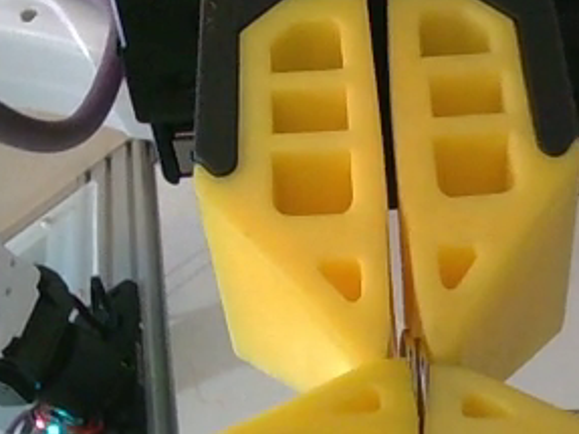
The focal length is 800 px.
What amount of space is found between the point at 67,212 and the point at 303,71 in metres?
0.823

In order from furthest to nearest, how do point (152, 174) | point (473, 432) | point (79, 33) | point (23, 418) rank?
point (152, 174) > point (23, 418) > point (79, 33) > point (473, 432)

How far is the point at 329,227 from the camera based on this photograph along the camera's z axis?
0.343 feet

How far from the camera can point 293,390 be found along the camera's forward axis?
580 mm

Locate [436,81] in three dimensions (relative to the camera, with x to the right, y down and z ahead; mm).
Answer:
(22, -20, 114)

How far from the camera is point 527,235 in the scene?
0.100 metres

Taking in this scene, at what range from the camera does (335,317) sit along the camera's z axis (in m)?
0.098

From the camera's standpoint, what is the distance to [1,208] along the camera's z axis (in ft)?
3.121

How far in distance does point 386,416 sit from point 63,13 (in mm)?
241

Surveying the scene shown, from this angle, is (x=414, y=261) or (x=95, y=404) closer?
(x=414, y=261)

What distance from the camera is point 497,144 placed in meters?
0.107

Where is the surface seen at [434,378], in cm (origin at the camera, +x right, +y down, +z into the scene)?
(1.6, 1.7, 8.6)

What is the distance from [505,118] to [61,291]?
0.562 metres

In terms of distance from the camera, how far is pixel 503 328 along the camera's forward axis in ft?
0.334

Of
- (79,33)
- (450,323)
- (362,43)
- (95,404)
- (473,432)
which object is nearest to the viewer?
(473,432)

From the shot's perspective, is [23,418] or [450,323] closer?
[450,323]

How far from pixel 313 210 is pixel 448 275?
2.3cm

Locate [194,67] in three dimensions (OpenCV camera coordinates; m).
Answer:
(-0.018, -0.029, 0.156)

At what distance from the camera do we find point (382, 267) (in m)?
0.101

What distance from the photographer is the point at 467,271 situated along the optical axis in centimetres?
10.1

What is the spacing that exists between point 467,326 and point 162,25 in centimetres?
8.6

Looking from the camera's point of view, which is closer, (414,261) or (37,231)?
(414,261)

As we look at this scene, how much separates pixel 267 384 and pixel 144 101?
459mm
